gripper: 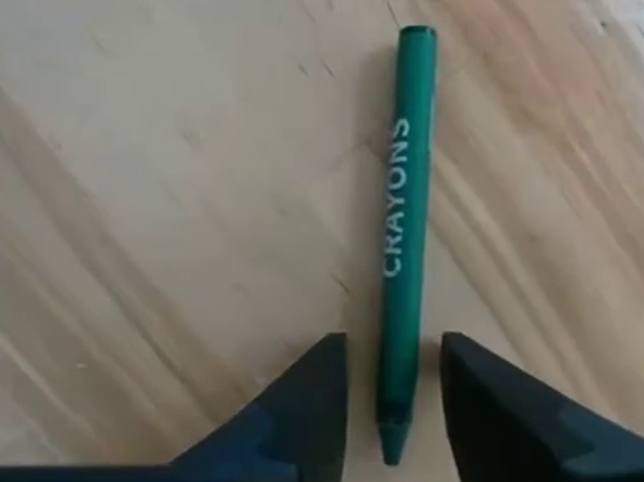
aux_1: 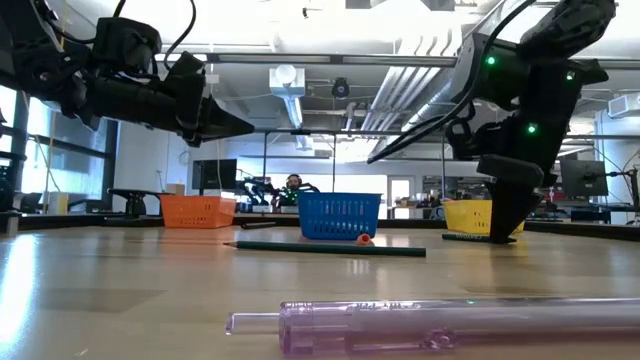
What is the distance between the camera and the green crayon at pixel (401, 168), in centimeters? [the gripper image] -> 9.8 cm
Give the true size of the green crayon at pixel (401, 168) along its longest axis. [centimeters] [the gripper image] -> 8.3 cm
